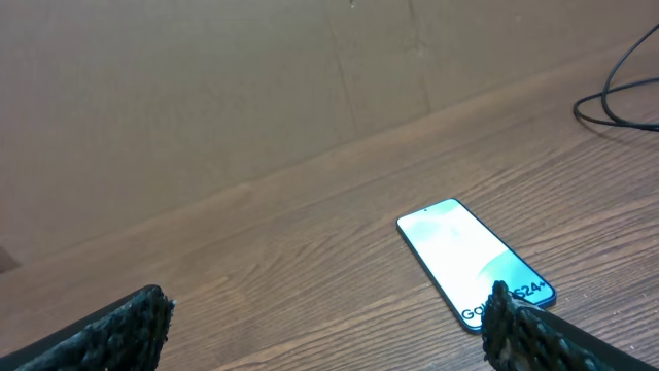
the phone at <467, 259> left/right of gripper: Right
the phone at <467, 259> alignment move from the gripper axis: 12.7 centimetres to the right / 12.3 centimetres down
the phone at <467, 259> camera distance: 30.7 centimetres
